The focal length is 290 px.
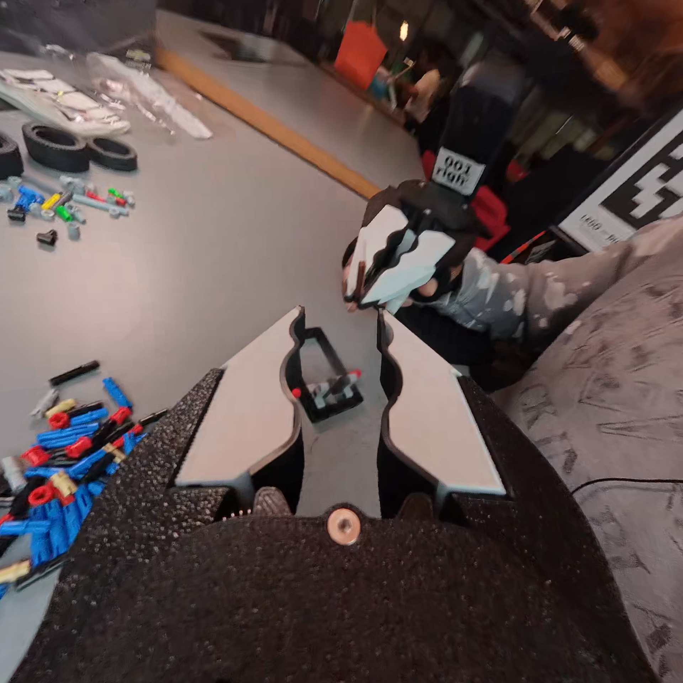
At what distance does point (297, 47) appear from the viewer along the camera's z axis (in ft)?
10.481

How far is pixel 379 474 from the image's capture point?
0.223 metres

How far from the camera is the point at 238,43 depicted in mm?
790

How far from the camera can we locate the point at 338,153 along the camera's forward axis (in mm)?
594

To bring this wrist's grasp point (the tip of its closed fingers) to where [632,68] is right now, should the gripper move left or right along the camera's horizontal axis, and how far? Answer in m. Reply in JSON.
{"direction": "right", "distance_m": 3.757}

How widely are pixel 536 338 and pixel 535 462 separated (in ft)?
1.243

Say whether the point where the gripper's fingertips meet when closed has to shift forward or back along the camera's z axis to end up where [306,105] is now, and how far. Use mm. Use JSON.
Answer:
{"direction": "forward", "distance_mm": 556}

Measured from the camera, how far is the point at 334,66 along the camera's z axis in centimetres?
213.8

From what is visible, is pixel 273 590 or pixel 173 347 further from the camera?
pixel 173 347

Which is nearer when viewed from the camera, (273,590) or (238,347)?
(273,590)

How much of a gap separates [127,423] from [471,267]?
1.155 feet

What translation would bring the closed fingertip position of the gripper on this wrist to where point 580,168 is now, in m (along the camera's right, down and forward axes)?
(0.785, -0.556, 0.790)

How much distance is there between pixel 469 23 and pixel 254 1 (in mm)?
2754

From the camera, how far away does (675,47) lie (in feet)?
11.397

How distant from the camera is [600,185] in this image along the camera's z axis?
0.600m

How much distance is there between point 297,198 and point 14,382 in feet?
1.325

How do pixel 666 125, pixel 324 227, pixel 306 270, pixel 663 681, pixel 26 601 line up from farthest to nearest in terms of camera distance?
pixel 666 125, pixel 324 227, pixel 306 270, pixel 663 681, pixel 26 601

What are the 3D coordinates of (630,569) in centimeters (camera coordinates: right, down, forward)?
(17.6, 13.8, 17.4)

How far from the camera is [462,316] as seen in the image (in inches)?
14.93

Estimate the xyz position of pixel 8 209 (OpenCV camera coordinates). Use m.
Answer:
(-0.251, -0.100, 0.216)

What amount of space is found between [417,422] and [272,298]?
243 millimetres

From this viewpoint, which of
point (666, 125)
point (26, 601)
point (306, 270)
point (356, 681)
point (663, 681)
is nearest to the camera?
point (356, 681)

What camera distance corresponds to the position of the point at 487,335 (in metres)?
0.421

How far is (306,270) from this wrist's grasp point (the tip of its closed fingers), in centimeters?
21.4

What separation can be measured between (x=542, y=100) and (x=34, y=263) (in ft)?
19.209

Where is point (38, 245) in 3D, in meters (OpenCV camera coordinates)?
(-0.222, -0.070, 0.210)

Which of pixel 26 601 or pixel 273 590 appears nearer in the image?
pixel 273 590
